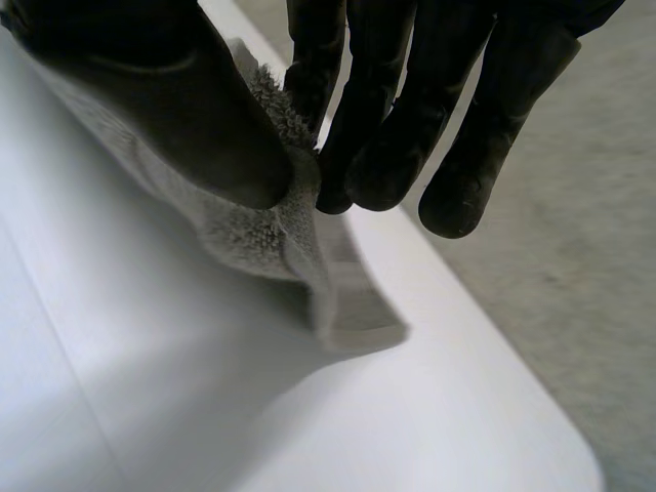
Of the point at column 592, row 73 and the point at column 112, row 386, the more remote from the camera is the point at column 592, row 73.
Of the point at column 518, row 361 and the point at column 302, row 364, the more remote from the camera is the point at column 518, row 361.
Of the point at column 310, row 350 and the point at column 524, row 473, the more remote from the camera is the point at column 524, row 473.
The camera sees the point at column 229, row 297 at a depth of 30.7 cm.
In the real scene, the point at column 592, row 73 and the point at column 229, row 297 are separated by 52.5 cm, point to point.
